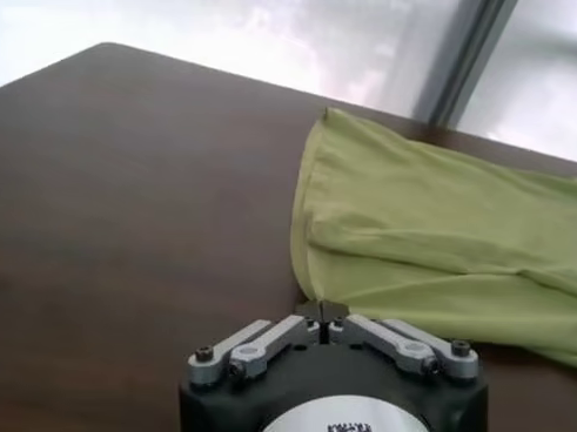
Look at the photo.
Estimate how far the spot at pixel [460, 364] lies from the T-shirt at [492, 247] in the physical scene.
Approximately 21.1cm
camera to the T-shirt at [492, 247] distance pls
Approximately 31.8cm
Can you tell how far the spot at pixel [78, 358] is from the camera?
Approximately 18.2cm
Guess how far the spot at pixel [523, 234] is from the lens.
Approximately 35.6cm
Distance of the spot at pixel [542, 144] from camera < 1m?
Yes
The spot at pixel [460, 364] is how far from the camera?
Approximately 14.0cm
